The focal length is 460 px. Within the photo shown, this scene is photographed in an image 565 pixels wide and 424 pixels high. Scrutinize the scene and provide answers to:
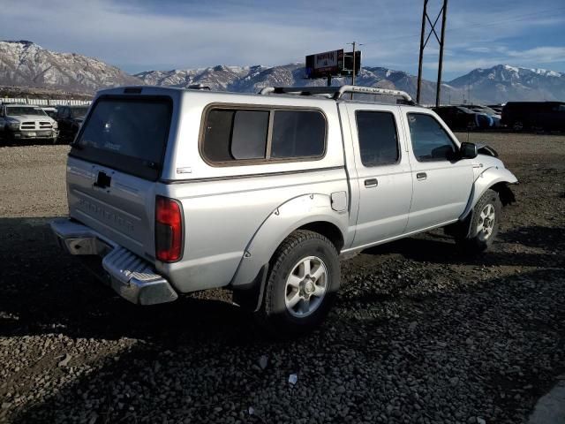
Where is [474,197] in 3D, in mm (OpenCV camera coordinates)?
(2273, -172, 5410)

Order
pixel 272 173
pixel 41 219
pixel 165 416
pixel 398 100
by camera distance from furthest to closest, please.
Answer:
1. pixel 41 219
2. pixel 398 100
3. pixel 272 173
4. pixel 165 416

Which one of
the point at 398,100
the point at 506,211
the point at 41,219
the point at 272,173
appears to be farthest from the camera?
the point at 506,211

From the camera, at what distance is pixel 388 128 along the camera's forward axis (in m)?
4.43

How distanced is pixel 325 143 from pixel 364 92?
37.0 inches

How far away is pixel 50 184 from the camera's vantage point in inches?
392

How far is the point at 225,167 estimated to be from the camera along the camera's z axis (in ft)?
10.2

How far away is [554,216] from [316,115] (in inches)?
233

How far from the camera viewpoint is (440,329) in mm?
3855

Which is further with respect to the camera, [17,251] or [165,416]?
[17,251]

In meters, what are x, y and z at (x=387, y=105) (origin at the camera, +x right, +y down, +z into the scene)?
(1.04, -1.04, 4.49)

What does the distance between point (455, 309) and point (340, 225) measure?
1.42 meters

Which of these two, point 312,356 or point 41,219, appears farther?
point 41,219

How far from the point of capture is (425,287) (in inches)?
188

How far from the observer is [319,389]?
305 cm

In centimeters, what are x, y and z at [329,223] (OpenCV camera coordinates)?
(40, 10, 386)

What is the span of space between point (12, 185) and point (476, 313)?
9.42 metres

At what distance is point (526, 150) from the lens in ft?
60.3

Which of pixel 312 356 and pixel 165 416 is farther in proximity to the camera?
pixel 312 356

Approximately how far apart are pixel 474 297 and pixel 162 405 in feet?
10.3

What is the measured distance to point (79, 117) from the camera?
22234 millimetres

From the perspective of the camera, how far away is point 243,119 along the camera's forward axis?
3.30 metres

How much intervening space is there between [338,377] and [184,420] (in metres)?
1.08
